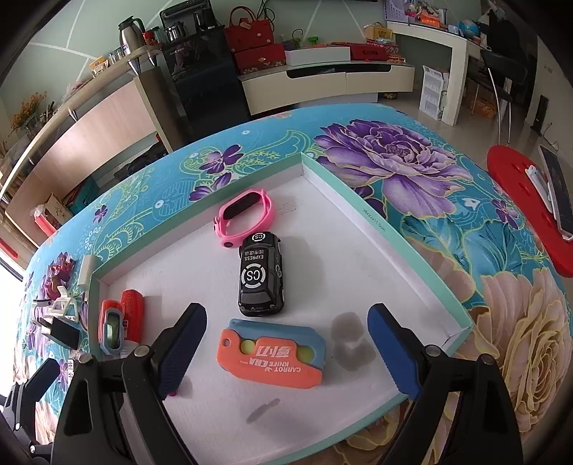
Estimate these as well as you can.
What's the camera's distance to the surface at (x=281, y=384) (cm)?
11.7
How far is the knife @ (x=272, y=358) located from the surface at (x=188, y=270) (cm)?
12.4
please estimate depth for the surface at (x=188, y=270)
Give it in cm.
20.0
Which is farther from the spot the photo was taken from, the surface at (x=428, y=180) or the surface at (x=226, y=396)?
surface at (x=428, y=180)
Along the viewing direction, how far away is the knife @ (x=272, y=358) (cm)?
12.4
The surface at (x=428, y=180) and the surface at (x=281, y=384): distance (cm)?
25.6
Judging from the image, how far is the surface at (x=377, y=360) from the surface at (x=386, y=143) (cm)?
27.0
